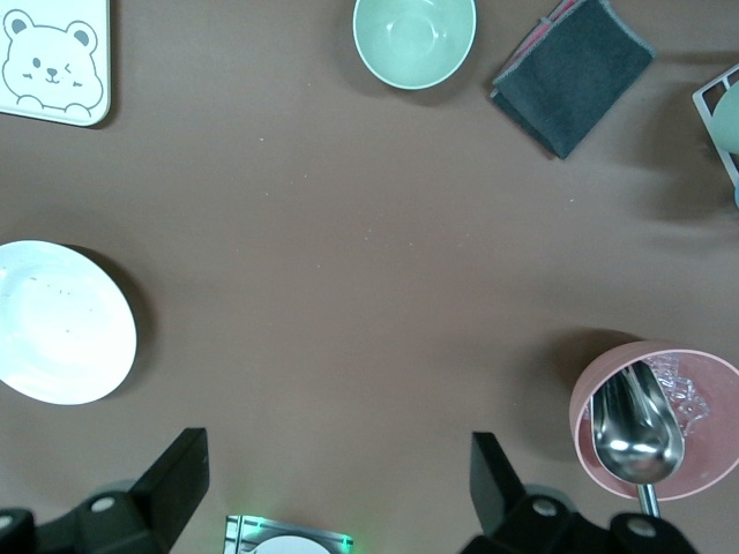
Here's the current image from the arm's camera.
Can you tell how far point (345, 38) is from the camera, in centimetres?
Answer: 48.9 centimetres.
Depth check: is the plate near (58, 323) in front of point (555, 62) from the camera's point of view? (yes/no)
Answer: No.
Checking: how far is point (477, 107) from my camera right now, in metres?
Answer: 0.504 metres.
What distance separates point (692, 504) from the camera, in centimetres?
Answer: 63.4 centimetres.
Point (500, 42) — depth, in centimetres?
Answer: 48.4 centimetres.
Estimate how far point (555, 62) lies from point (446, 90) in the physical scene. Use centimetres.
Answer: 11.8 centimetres.
